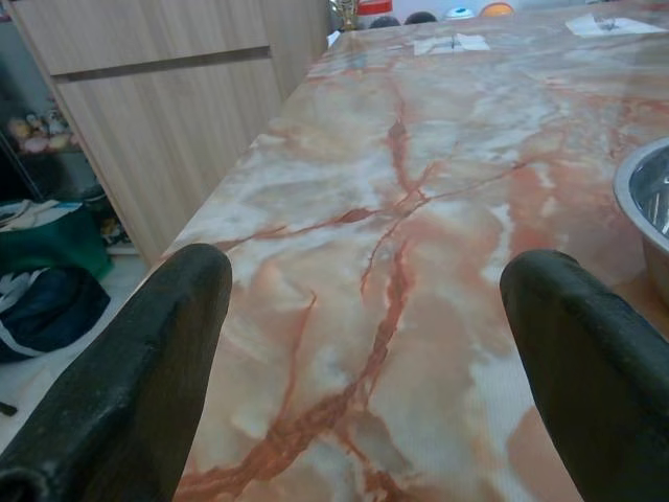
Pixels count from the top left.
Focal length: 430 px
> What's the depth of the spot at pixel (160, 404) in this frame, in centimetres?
about 6.5 cm
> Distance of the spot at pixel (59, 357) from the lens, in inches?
about 47.7 in
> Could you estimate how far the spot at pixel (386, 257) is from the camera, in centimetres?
about 22.9 cm
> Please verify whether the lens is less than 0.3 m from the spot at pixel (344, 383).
yes
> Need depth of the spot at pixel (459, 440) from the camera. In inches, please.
about 5.6 in
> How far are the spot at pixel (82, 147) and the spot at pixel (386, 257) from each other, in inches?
about 43.3 in
